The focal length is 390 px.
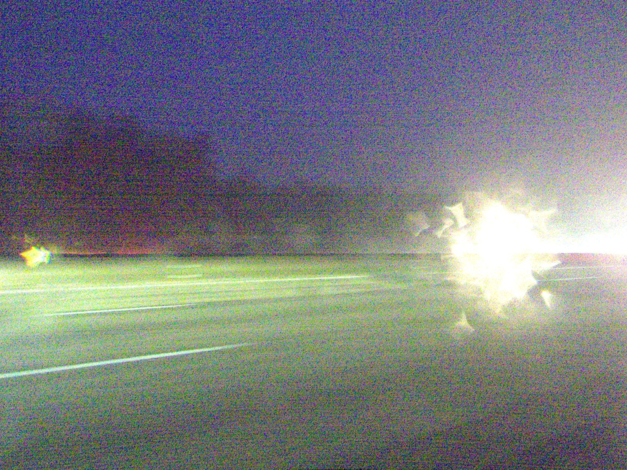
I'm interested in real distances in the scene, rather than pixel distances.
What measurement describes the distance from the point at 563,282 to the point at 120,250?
1632 cm

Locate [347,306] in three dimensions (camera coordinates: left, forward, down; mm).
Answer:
(-761, 8473, 1513)

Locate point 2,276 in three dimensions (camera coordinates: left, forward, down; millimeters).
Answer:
(8599, 11306, 1104)

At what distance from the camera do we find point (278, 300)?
9189 mm

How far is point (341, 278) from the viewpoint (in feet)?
43.8

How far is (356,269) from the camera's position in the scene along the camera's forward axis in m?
16.4

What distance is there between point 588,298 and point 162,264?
497 inches

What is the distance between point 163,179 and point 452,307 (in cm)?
4053

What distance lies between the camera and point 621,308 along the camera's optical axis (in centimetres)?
817

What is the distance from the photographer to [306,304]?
884 cm

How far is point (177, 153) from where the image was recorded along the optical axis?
47.6 meters

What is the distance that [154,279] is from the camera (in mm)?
12867

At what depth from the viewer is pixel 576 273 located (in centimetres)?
1584

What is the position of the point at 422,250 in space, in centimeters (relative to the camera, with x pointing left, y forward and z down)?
(-635, 2208, 85)

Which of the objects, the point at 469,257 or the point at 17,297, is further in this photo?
the point at 469,257

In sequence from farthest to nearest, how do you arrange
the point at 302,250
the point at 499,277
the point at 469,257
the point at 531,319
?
the point at 469,257 > the point at 302,250 > the point at 499,277 > the point at 531,319

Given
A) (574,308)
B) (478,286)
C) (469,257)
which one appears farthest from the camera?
(469,257)

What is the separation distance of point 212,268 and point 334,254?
5015 mm

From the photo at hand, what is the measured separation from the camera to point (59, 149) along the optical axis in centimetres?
4500

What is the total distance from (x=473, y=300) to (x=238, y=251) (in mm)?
10880

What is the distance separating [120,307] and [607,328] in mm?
9223

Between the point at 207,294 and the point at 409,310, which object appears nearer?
the point at 409,310

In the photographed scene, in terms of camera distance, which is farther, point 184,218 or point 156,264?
point 184,218
